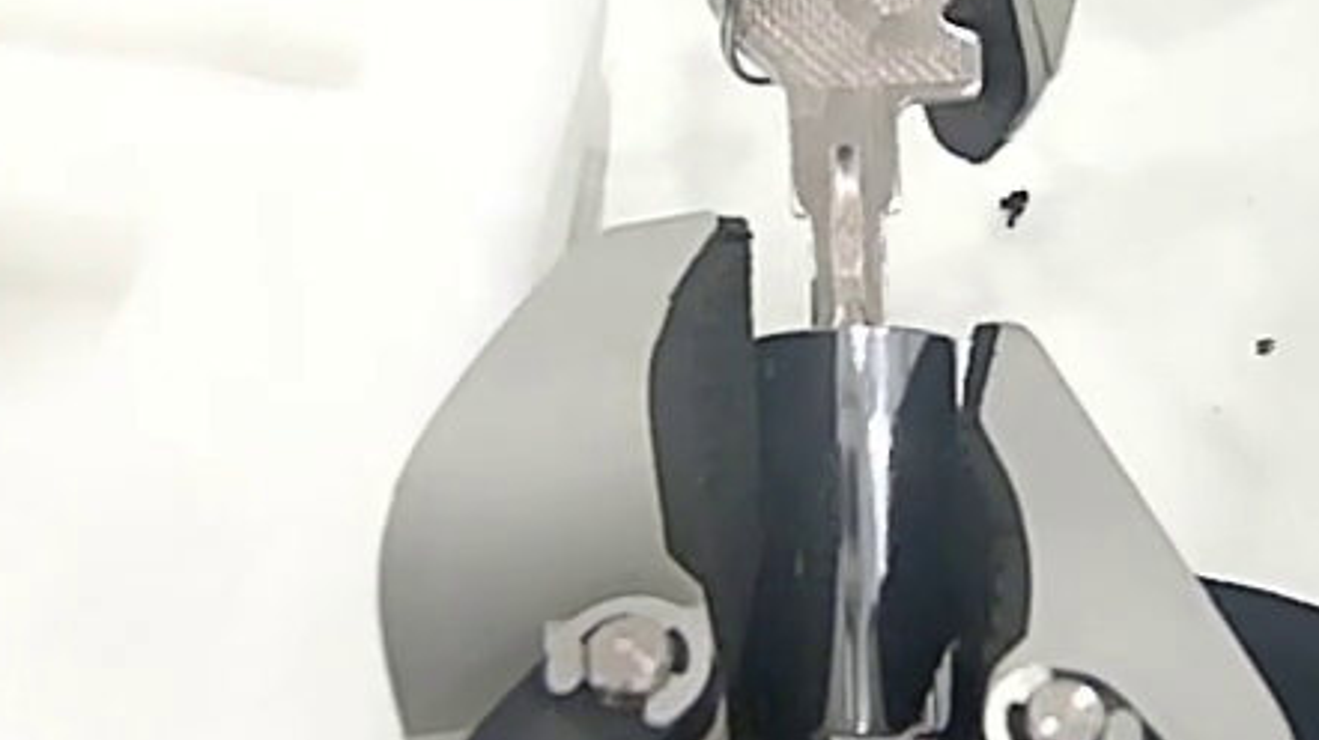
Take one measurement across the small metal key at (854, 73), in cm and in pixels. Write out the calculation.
True size ≈ 2.1 cm
Endpoints: (761, 81), (981, 63)
Size in the image = √((981 - 761)² + (81 - 63)²) = 221 px
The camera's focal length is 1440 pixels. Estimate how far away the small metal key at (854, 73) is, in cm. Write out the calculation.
Distance = focal length × true size / size in the image = 1440 × 2.1 / 221 = 13.7 cm
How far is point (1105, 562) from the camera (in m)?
0.100
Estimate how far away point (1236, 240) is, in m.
0.384
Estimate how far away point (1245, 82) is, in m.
0.440
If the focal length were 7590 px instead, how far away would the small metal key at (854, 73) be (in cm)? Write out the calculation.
Distance = focal length × true size / size in the image = 7590 × 2.1 / 221 = 72.1 cm
